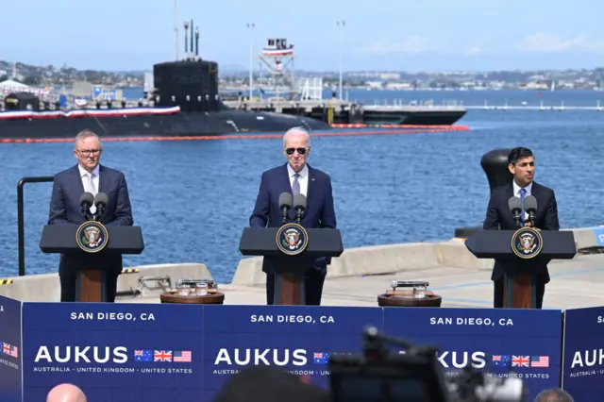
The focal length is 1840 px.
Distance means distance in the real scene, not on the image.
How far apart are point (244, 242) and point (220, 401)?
26.3ft

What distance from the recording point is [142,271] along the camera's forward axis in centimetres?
1830

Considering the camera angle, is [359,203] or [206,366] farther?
[359,203]

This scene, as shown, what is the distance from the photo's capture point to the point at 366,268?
21.4 m

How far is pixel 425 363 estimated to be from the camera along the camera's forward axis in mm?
3973

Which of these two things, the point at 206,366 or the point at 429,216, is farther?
the point at 429,216

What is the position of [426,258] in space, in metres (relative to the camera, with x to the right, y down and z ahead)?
(1.50, 0.69, 22.33)

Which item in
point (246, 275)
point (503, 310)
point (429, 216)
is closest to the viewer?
point (503, 310)

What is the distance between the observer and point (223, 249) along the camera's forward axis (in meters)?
50.3

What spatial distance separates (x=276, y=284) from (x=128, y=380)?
4.50ft

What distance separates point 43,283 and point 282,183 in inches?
207

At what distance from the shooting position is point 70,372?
11519 millimetres

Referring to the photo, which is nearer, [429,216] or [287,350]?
[287,350]

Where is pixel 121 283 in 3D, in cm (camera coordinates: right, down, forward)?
(-176, 81, 1799)

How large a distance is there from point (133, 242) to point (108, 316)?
0.72 meters

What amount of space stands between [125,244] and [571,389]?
3.02 m

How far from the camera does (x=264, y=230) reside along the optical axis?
11951 mm

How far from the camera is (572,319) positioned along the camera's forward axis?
1146 cm

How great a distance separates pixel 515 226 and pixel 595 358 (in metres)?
1.31

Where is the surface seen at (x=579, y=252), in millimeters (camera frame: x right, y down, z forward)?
(3568, 660, 23658)

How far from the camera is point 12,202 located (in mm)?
72435

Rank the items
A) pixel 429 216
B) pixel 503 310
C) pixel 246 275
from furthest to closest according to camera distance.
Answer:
pixel 429 216, pixel 246 275, pixel 503 310

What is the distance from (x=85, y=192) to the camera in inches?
477
